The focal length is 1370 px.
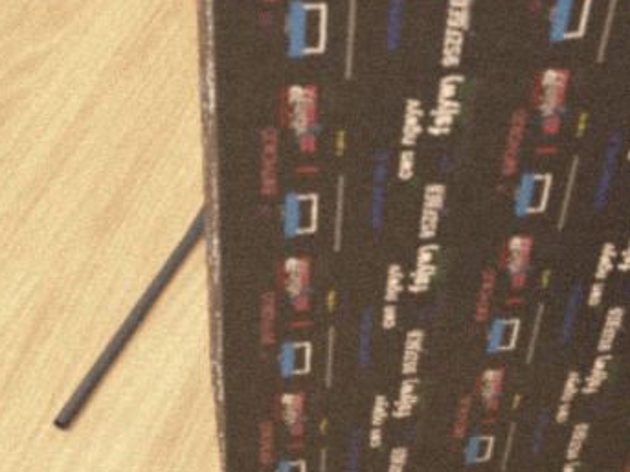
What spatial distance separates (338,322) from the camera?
37.1 cm

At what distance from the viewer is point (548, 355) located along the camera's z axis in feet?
1.307

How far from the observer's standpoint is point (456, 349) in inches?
15.32

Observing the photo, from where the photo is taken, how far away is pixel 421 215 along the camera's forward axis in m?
0.343

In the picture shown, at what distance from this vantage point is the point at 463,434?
42.3 cm

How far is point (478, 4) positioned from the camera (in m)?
0.293

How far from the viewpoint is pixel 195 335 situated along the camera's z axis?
1.626 feet

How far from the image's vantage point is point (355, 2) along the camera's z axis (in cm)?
28.8

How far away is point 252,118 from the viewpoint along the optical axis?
310 mm
